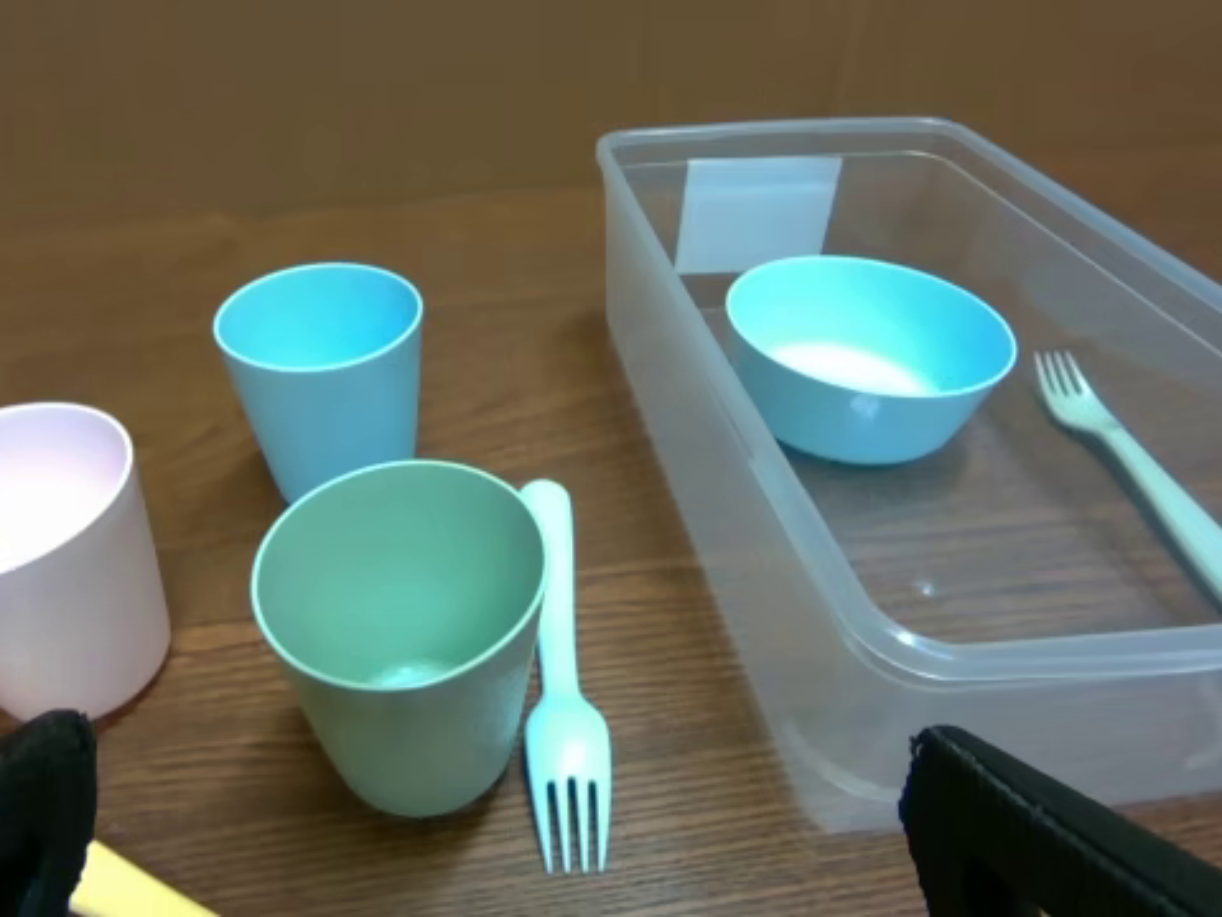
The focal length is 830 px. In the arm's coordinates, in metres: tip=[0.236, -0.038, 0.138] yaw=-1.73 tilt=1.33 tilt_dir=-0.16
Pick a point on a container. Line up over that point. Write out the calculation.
Container: pixel (958, 589)
Where the gripper would land: below the picture
Offset right in the picture ~ 0.170 m
Offset up in the picture ~ 0.155 m
Picture right, in the arm's axes = (cos(yaw), sin(yaw)) = (cos(-1.73), sin(-1.73)) = (-0.159, -0.987)
Picture up, in the arm's axes = (-sin(yaw), cos(yaw)) = (0.987, -0.159)
Move = offset right * picture right + offset up * picture up = 0.170 * (-0.159, -0.987) + 0.155 * (0.987, -0.159) = (0.126, -0.192) m
New position = tip + move = (0.236, -0.038) + (0.126, -0.192) = (0.362, -0.230) m
Length of the move = sqrt(0.126**2 + (-0.192)**2) = 0.230 m
Lined up to begin with (within 0.02 m)? 0.230 >= 0.02, so no
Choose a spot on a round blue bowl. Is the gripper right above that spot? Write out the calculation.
Round blue bowl: pixel (874, 352)
Where the gripper would land: below the picture
Offset right in the picture ~ 0.176 m
Offset up in the picture ~ 0.286 m
Picture right, in the arm's axes = (cos(yaw), sin(yaw)) = (cos(-1.73), sin(-1.73)) = (-0.159, -0.987)
Picture up, in the arm's axes = (-sin(yaw), cos(yaw)) = (0.987, -0.159)
Move = offset right * picture right + offset up * picture up = 0.176 * (-0.159, -0.987) + 0.286 * (0.987, -0.159) = (0.254, -0.219) m
New position = tip + move = (0.236, -0.038) + (0.254, -0.219) = (0.490, -0.257) m
Length of the move = sqrt(0.254**2 + (-0.219)**2) = 0.335 m
Lined up (within 0.02 m)? 0.335 >= 0.02, so no
